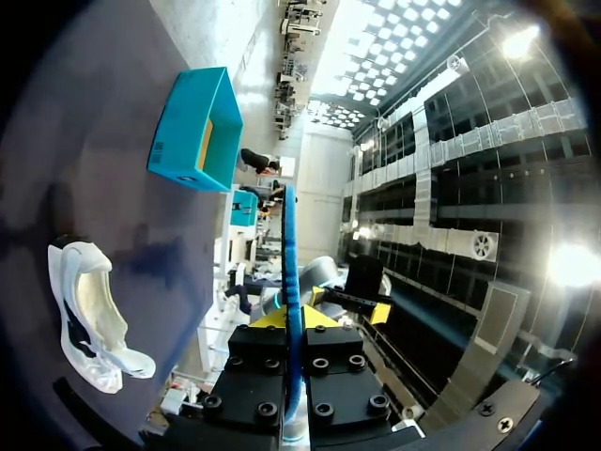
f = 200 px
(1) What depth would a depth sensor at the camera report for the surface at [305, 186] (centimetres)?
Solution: 735 cm or so.
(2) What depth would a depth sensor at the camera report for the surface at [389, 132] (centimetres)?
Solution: 566 cm or so.
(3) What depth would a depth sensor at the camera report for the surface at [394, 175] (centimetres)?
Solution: 530 cm or so.
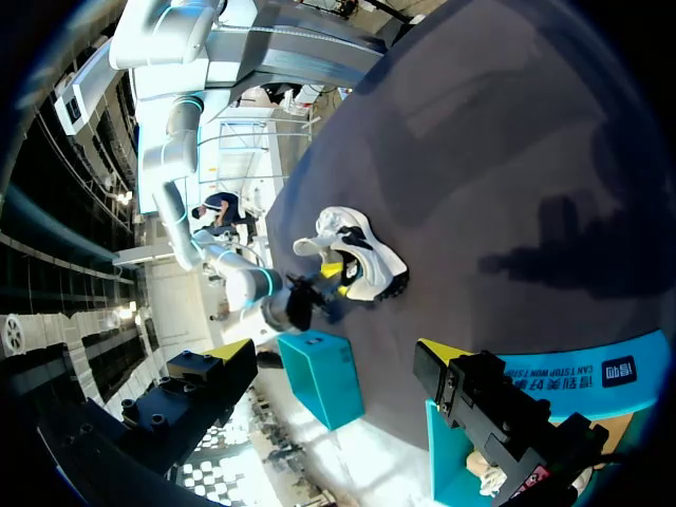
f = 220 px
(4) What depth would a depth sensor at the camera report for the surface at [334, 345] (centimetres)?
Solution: 63 cm or so.
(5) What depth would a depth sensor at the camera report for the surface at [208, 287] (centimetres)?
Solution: 579 cm or so.
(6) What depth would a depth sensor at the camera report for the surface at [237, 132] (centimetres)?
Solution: 300 cm or so.
